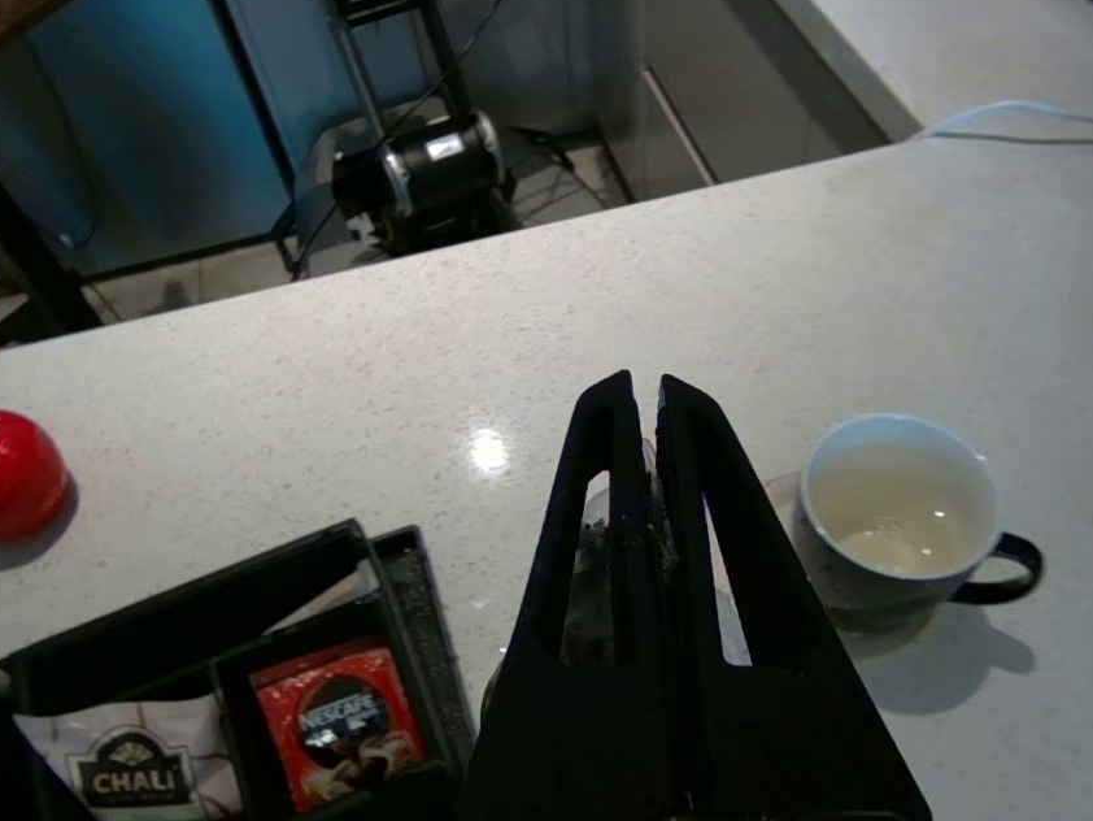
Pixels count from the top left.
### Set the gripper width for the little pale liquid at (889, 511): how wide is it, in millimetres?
80 mm

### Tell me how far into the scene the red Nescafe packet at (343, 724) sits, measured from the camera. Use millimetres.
404 mm

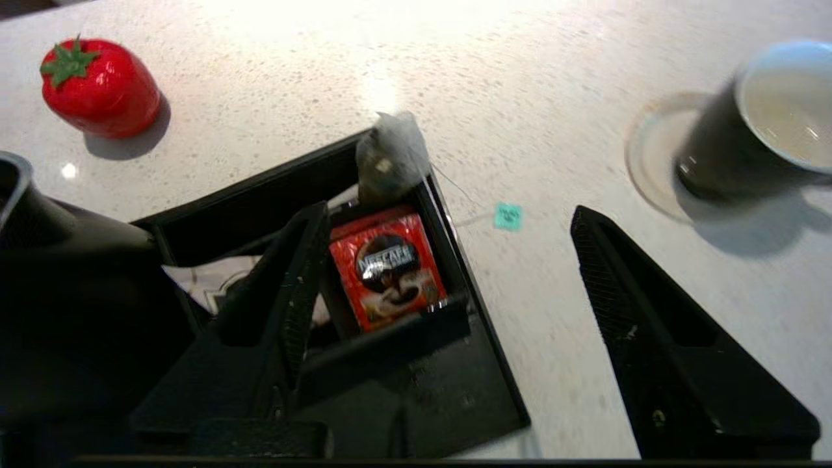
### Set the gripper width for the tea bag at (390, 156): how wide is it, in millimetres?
42 mm

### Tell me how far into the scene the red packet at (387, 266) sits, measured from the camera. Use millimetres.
292 mm

